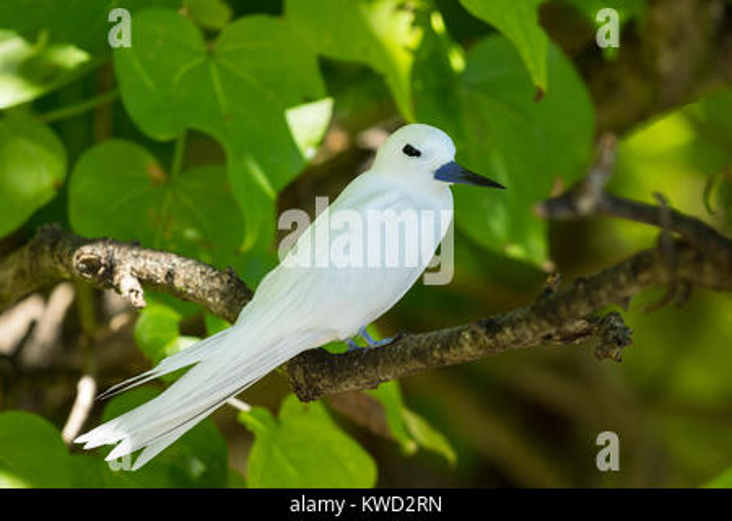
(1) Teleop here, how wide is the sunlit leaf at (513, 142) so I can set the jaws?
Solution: 11.7 centimeters
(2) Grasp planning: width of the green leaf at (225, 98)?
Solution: 13.2 centimeters
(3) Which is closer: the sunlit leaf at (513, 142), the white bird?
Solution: the white bird
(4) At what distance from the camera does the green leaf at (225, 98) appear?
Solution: 89.3 centimeters
